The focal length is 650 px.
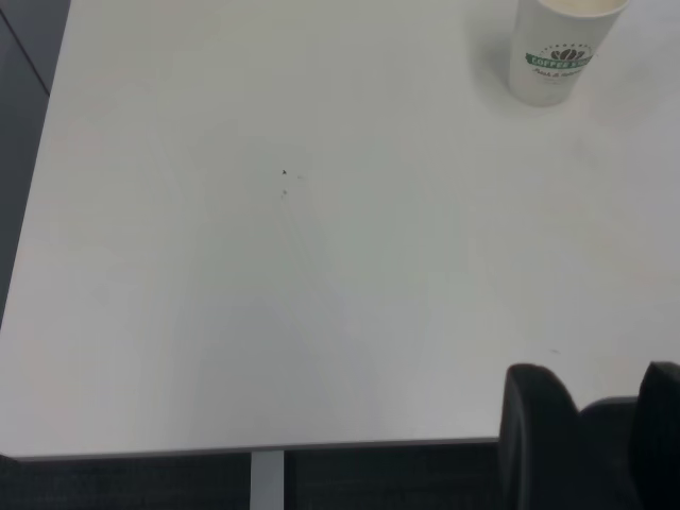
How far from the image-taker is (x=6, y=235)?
32.87 inches

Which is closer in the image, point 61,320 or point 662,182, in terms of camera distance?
point 61,320

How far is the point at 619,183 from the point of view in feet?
1.862

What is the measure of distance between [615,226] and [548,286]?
0.083 m

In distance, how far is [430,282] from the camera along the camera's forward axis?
0.527m

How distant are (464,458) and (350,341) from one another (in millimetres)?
858

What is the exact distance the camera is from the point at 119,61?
24.98 inches

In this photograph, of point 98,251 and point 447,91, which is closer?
point 98,251

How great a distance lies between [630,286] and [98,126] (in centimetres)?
48.2

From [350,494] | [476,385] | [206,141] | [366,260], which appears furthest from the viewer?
[350,494]

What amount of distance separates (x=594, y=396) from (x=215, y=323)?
0.292 m

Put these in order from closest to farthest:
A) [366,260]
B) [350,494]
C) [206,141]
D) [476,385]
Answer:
[476,385]
[366,260]
[206,141]
[350,494]

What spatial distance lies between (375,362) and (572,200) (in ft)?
0.734

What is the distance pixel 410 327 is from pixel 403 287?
1.38 inches

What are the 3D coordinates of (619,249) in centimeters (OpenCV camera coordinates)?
(22.4, -1.1, 53.9)

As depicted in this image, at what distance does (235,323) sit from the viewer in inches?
20.19

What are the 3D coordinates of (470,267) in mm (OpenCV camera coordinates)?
(101, 4, 533)

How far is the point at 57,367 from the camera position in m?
0.499

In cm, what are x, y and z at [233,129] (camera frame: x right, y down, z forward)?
(-10.4, -12.3, 59.7)

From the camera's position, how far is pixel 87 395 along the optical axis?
0.489 metres

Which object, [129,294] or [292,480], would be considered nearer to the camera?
[129,294]

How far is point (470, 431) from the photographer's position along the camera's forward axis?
0.474 m

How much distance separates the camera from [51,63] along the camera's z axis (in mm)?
936
